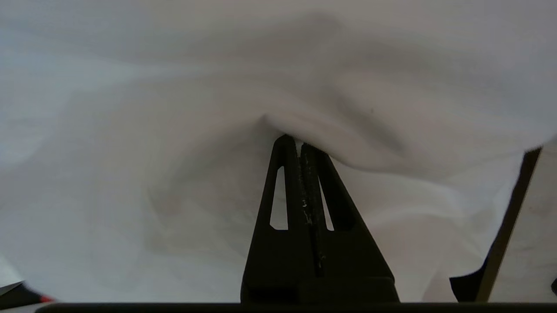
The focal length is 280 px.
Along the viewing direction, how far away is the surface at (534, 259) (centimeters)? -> 34.1 cm.
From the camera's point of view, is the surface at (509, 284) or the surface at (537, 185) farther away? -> The surface at (509, 284).
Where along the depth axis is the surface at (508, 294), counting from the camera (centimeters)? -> 36.9 cm.
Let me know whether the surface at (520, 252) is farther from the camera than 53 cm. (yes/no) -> No.
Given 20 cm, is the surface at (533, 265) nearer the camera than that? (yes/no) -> No.
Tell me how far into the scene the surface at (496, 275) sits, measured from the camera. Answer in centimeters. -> 35.6 cm.
